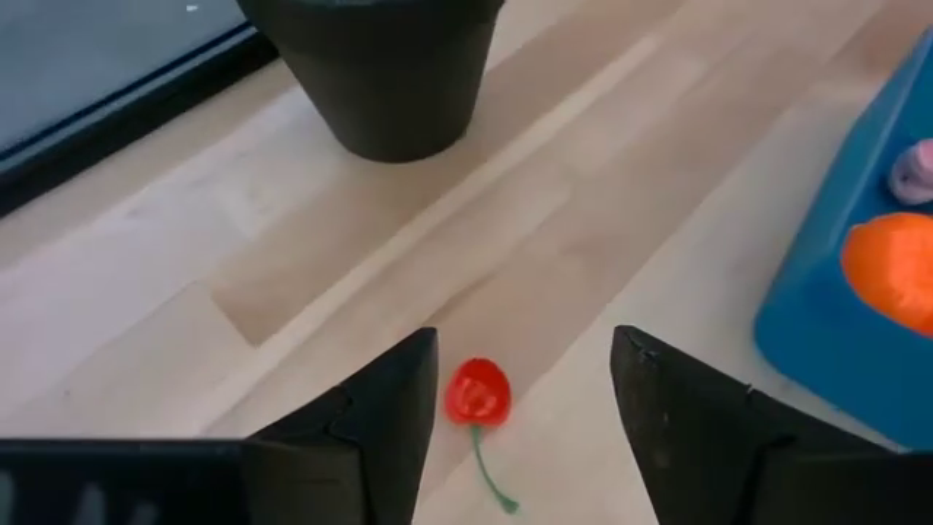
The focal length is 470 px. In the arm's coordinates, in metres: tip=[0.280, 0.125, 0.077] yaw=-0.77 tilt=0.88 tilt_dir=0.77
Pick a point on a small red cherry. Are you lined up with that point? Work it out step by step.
Small red cherry: pixel (475, 394)
Spot straight below the gripper: (492, 419)
Error right in the picture ≈ -0.007 m
Error up in the picture ≈ 0.009 m
Picture right, in the arm's axes = (cos(yaw), sin(yaw)) = (cos(-0.77), sin(-0.77)) = (0.718, -0.696)
Picture up, in the arm's axes = (-sin(yaw), cos(yaw)) = (0.696, 0.718)
Move = error right · picture right + error up · picture up = -0.007 · (0.718, -0.696) + 0.009 · (0.696, 0.718) = (0.001, 0.011) m
Target = tip + move = (0.280, 0.125) + (0.001, 0.011) = (0.281, 0.136) m
Length of the move = √(0.001² + 0.011²) = 0.011 m
Lined up (within 0.02 m)? 0.011 < 0.02, so yes
